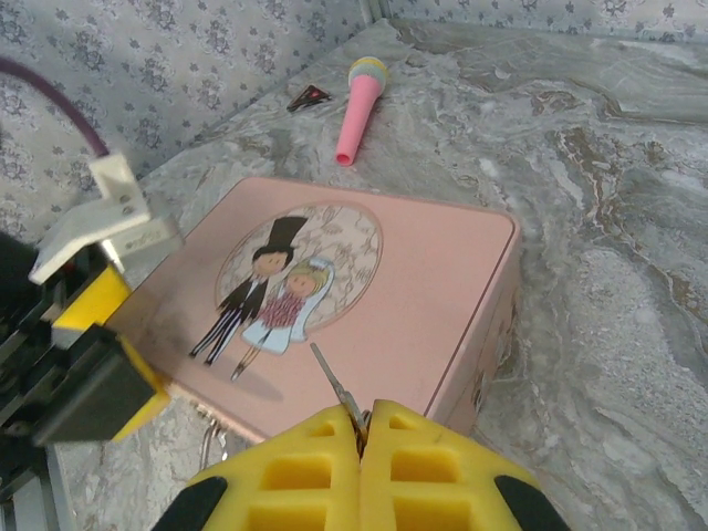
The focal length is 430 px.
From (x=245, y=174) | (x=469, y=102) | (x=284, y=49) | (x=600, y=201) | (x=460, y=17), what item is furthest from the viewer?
(x=284, y=49)

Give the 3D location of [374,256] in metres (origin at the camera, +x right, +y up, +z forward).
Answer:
(0.011, 0.006, 0.256)

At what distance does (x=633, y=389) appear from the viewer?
0.253 m

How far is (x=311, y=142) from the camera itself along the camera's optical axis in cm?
55.7

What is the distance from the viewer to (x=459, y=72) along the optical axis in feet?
1.833

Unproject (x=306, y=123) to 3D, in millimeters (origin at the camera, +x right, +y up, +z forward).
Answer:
(-67, 197, 594)

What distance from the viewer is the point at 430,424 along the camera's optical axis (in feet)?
0.266

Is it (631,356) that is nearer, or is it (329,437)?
(329,437)

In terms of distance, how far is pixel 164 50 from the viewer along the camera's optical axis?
2.076ft

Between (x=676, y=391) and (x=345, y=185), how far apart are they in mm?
339

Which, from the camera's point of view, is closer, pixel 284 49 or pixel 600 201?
pixel 600 201

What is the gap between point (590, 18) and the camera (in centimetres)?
54.0

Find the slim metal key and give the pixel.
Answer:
(346, 401)

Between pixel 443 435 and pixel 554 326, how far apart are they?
0.816ft

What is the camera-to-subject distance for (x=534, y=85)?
1.598ft

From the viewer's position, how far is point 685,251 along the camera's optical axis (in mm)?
300

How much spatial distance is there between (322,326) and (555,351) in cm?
15.8

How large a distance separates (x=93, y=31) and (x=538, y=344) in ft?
2.172
